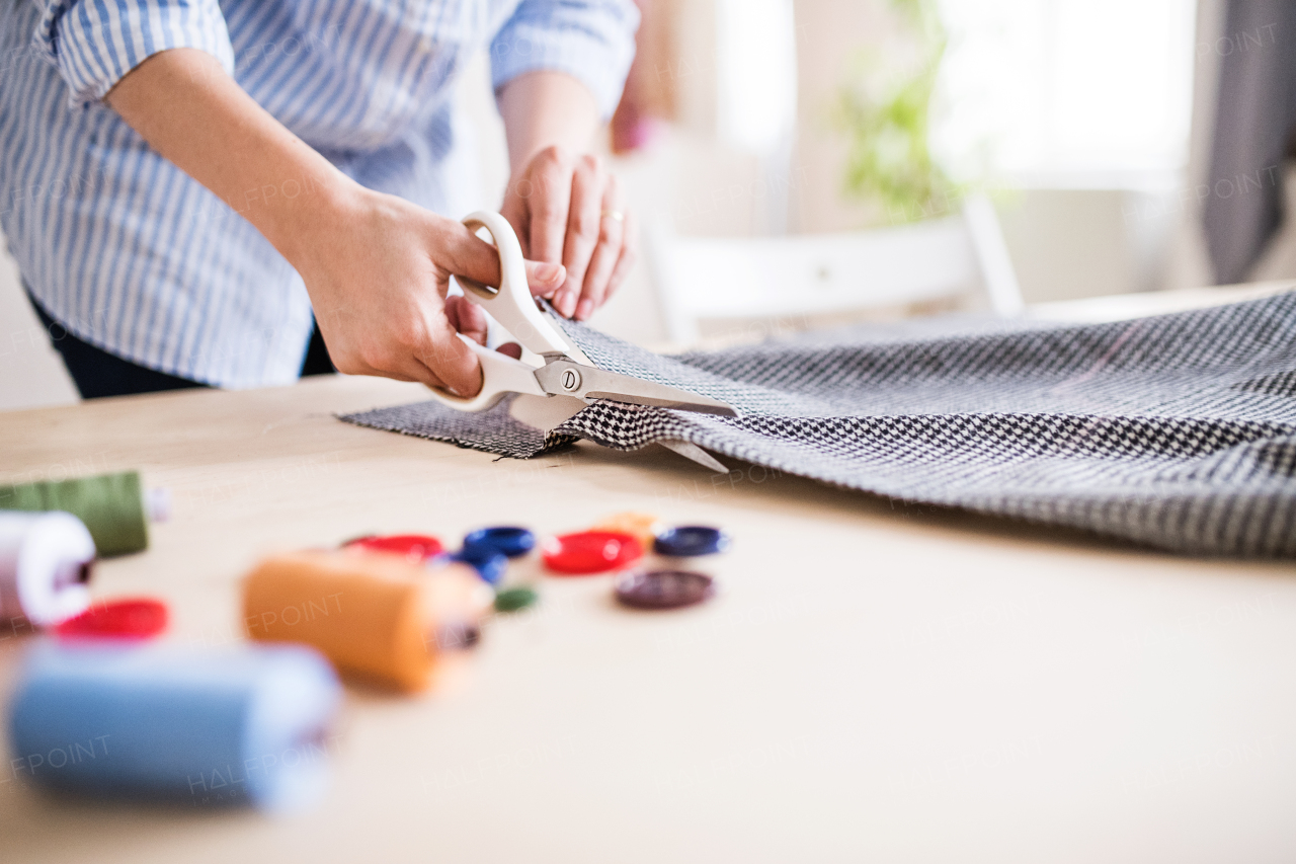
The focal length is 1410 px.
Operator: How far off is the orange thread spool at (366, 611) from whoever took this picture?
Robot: I'd say 31.3cm.
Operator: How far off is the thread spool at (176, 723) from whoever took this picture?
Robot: I'd say 27.3cm.
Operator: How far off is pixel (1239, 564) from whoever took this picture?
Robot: I'd say 37.8cm.
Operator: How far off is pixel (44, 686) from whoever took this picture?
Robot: I'd say 28.1cm.
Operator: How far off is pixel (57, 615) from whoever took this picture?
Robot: I'd say 35.4cm.
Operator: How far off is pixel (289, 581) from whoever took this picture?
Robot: I'd say 32.5cm.
